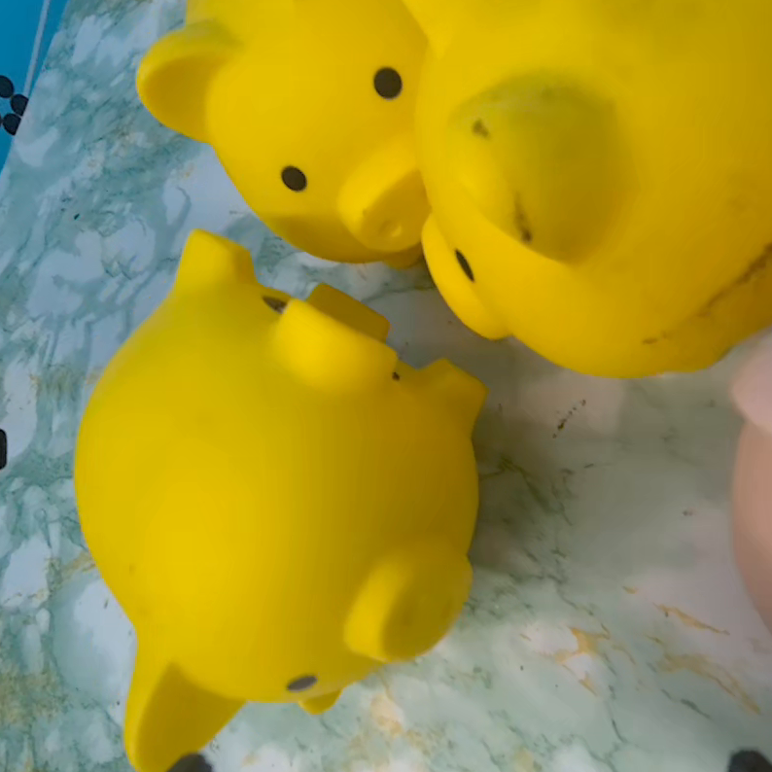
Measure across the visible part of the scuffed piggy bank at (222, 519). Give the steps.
Physical size ≈ 9.8 cm
Opposite edges: (81, 429), (425, 650)
Size in pixels = √((425 − 81)² + (650 − 429)²) = 409 px
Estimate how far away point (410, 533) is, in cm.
15.1
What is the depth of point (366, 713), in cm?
21.4
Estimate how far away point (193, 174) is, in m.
0.356
